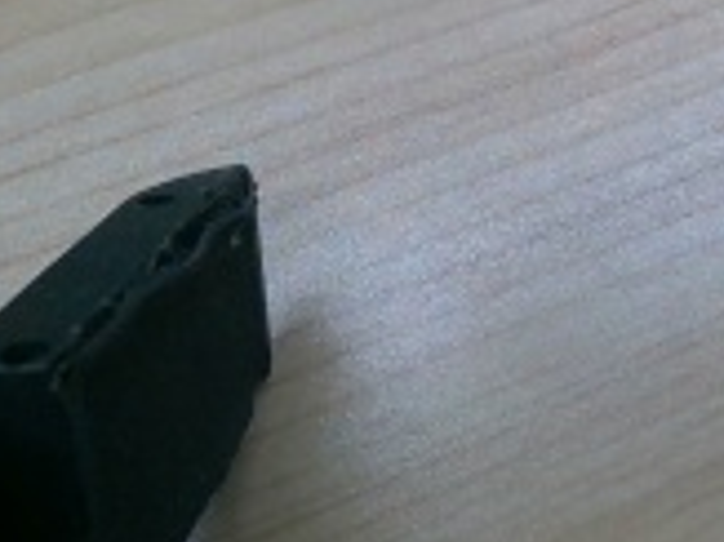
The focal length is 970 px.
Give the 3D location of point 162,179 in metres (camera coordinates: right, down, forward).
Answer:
(-0.023, -0.011, 0.120)

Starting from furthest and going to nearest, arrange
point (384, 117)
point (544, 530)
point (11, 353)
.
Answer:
point (384, 117), point (544, 530), point (11, 353)

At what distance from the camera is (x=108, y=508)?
70 millimetres

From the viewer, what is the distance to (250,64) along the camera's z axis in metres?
0.125

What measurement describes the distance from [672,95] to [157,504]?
0.074m

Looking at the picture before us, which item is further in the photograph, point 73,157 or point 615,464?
point 73,157

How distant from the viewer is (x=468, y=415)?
0.103 m

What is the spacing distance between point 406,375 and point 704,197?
40 mm

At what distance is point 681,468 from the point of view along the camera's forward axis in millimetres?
97

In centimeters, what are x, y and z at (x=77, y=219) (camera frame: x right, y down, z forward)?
(-3.2, -0.6, 12.0)

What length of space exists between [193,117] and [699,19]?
6.5cm

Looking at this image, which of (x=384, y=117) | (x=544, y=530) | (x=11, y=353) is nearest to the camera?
(x=11, y=353)

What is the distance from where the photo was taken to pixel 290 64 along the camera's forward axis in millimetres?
124

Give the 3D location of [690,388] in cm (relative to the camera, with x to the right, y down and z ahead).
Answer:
(3.5, 1.3, 10.0)

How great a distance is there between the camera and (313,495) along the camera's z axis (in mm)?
103

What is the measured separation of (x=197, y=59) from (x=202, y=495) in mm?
62

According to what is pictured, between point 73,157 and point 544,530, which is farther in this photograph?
point 73,157

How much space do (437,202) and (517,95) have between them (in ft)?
0.057

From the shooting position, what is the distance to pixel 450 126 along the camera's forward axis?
116 mm

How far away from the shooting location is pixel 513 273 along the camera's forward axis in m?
0.108

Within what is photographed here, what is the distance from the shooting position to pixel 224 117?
12.2 centimetres

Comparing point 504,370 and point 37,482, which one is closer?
point 37,482
